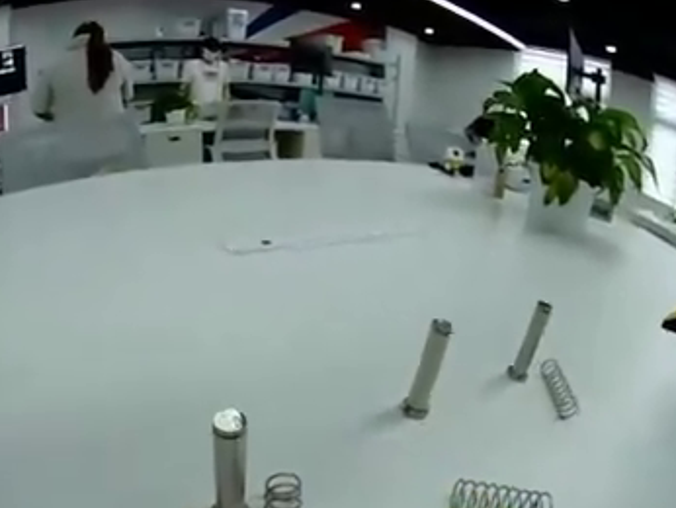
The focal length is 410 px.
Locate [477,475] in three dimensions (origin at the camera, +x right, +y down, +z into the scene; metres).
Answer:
(0.077, 0.107, 0.182)

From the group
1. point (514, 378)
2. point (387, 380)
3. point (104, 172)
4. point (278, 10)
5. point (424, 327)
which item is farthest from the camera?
point (278, 10)

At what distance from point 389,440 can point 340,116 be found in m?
2.177

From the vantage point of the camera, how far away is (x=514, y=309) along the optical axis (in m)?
0.384

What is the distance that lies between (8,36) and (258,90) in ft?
11.238

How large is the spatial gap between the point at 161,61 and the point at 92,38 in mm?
3166

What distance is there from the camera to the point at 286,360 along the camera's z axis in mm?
253

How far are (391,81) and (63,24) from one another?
4.820 metres

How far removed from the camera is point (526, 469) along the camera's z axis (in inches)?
7.44

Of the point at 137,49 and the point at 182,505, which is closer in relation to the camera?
the point at 182,505

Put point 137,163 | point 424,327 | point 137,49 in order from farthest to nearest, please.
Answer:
point 137,49 > point 137,163 > point 424,327

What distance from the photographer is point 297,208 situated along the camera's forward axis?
24.57 inches

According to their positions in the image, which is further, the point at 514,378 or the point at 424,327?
the point at 424,327

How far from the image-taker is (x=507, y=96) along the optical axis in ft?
2.539

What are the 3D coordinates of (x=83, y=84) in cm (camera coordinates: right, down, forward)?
(-126.4, -99.5, 178.2)

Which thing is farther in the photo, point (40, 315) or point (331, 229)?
point (331, 229)

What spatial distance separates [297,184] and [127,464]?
69.5 centimetres

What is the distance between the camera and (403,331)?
1.022 feet

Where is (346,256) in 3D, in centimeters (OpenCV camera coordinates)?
(0.9, 0.3, 44.6)

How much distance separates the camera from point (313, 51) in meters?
3.906

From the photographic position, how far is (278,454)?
0.179 metres

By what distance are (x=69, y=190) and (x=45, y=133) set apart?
36.1cm

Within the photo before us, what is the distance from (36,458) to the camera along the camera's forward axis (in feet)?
0.464
